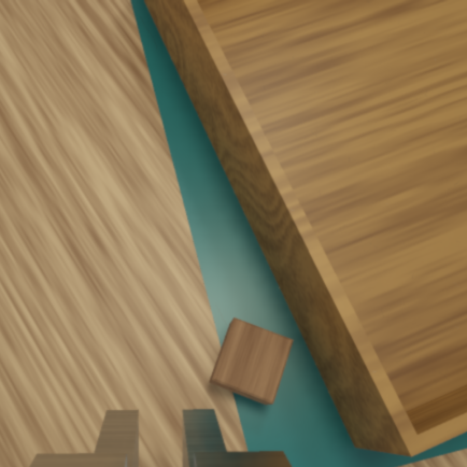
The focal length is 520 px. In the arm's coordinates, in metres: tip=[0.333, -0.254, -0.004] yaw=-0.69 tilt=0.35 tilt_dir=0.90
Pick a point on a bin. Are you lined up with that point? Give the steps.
Bin: pixel (374, 192)
Spot straight below the gripper: (162, 436)
Error right in the picture ≈ 0.111 m
Error up in the picture ≈ 0.120 m
Picture right, in the arm's axes = (cos(yaw), sin(yaw)) = (cos(-0.69), sin(-0.69)) = (0.771, -0.637)
Picture up, in the arm's axes = (-sin(yaw), cos(yaw)) = (0.637, 0.771)
Move = error right * picture right + error up * picture up = 0.111 * (0.771, -0.637) + 0.120 * (0.637, 0.771) = (0.162, 0.022) m
Target = tip + move = (0.333, -0.254) + (0.162, 0.022) = (0.495, -0.232) m
Distance to move = sqrt(0.162^2 + 0.022^2) = 0.163 m
Lined up (within 0.02 m)? 0.163 >= 0.02, so no
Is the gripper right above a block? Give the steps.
Block: pixel (251, 362)
Spot straight below the gripper: (162, 436)
Error right in the picture ≈ 0.039 m
Error up in the picture ≈ 0.032 m
Picture right, in the arm's axes = (cos(yaw), sin(yaw)) = (cos(-0.69), sin(-0.69)) = (0.771, -0.637)
Picture up, in the arm's axes = (-sin(yaw), cos(yaw)) = (0.637, 0.771)
Move = error right * picture right + error up * picture up = 0.039 * (0.771, -0.637) + 0.032 * (0.637, 0.771) = (0.050, 0.000) m
Target = tip + move = (0.333, -0.254) + (0.050, 0.000) = (0.383, -0.254) m
Distance to move = sqrt(0.050^2 + 0.000^2) = 0.050 m
Lined up (within 0.02 m)? 0.050 >= 0.02, so no
